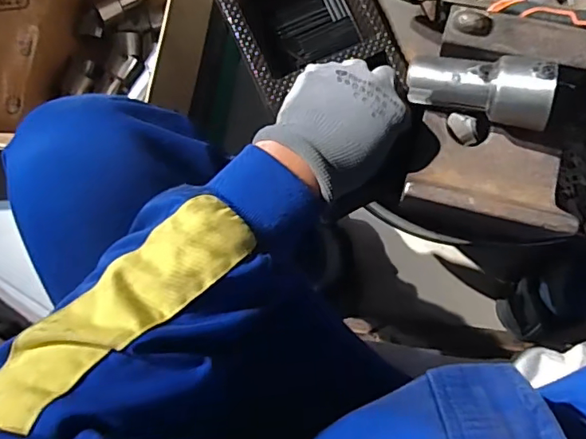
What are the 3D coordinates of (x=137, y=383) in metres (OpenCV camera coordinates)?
(-0.076, 0.079, 0.273)

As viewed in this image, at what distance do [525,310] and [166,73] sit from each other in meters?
0.521

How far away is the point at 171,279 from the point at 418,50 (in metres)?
0.277

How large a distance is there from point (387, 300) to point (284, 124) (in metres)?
0.495

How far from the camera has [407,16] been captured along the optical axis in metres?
0.420

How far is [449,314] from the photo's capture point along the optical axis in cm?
76.9

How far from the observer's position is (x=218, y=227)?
28.8 centimetres

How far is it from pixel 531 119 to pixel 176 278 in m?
0.242

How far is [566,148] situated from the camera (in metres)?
0.407

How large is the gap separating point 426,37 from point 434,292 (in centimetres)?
44.5

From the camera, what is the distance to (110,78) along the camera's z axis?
2.381 ft

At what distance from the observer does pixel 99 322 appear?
0.892ft

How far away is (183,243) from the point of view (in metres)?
0.284

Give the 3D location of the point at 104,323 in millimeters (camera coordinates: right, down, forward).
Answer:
(-93, 50, 271)

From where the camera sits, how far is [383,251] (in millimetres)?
772

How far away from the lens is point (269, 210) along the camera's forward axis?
31.3 centimetres

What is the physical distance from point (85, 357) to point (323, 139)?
17.9cm

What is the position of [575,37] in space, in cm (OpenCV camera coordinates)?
(19.4, -12.5, 33.4)
